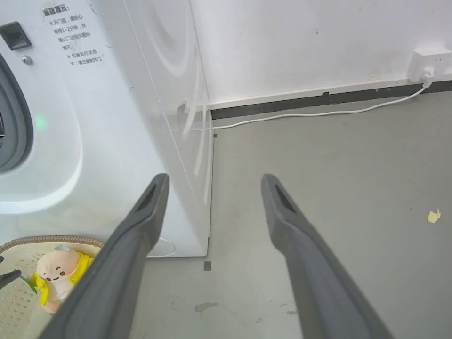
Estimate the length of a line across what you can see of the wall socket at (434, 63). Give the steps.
Real size ≈ 11.3 cm
Endpoints: (409, 65), (449, 63)
Size in the image = sqrt((449 - 409)^2 + (65 - 63)^2) = 40 px
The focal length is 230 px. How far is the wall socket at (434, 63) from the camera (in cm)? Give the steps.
Depth = focal length * real size / size in the image = 230 * 11.3 / 40 = 65.0 cm
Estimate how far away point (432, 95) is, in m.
0.734
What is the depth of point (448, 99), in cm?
70.8
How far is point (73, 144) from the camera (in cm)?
29.7
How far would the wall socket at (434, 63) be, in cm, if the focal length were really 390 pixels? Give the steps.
Depth = focal length * real size / size in the image = 390 * 11.3 / 40 = 110.2 cm
